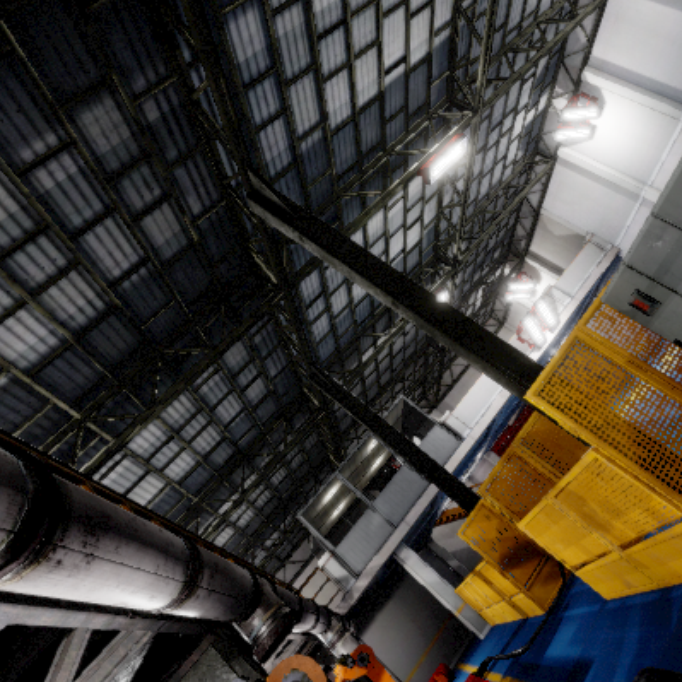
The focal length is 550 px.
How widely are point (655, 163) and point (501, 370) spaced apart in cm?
1776

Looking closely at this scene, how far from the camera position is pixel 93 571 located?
2923mm

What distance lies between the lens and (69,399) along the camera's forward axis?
10985mm

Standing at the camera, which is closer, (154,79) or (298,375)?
(154,79)

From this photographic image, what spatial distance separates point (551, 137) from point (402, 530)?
56.5 feet

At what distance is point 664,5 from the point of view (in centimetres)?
1580

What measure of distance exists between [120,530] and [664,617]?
5522 millimetres

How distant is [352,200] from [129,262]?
21.6 ft

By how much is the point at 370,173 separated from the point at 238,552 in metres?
17.8

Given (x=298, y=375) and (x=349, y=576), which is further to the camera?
(x=349, y=576)

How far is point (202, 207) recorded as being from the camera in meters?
10.4

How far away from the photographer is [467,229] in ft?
76.1

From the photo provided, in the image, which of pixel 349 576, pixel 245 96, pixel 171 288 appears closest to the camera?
pixel 245 96

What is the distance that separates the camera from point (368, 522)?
20407 mm

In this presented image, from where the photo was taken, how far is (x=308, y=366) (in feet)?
52.6

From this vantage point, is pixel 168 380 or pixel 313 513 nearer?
pixel 168 380

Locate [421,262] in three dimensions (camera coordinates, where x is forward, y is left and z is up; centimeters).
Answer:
(2098, -316, 316)

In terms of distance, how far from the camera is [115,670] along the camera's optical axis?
14.8 ft

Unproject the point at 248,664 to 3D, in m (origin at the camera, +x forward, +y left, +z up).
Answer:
(5.96, 0.90, -3.19)

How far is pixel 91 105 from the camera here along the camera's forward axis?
7.59 m

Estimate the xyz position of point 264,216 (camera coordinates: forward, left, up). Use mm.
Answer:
(9444, 1329, 2225)

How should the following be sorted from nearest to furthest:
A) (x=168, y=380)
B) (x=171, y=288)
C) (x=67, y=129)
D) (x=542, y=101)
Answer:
(x=67, y=129) → (x=171, y=288) → (x=168, y=380) → (x=542, y=101)

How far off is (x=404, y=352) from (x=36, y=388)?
18294 mm
